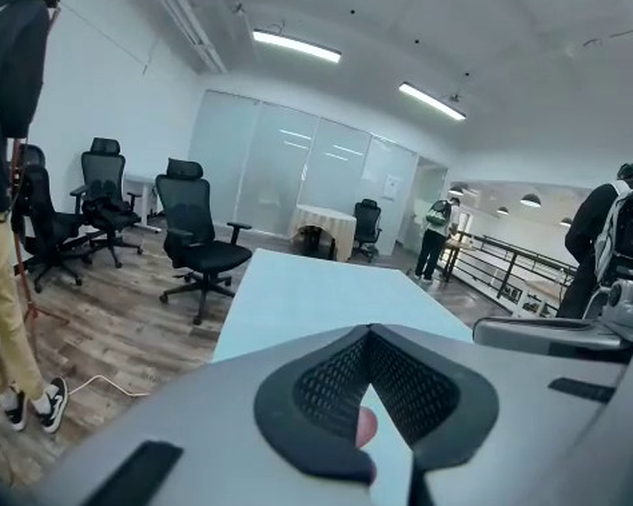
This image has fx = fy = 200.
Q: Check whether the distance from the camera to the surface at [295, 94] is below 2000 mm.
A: No.
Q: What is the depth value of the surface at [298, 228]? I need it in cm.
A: 292.2 cm.
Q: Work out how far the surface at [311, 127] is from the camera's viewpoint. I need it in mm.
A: 3216 mm.
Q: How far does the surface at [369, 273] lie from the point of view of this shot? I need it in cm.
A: 97.2 cm.
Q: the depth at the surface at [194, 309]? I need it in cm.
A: 151.3 cm.
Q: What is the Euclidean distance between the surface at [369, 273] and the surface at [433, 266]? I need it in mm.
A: 2477 mm.
